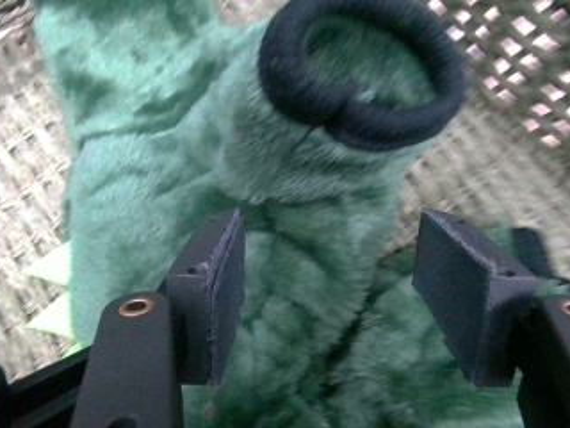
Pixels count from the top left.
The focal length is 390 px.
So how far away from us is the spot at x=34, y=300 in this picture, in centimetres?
The camera is 17.5 cm from the spot at x=34, y=300.
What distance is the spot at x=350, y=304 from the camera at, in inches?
Maybe 4.8 in.
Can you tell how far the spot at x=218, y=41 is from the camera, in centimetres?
Roughly 14.8 cm.
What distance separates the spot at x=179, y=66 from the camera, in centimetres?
Estimated at 16.4 cm.
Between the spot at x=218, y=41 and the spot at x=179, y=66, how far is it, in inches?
My estimate is 1.0 in.
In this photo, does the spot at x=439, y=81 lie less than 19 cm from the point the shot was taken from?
Yep.
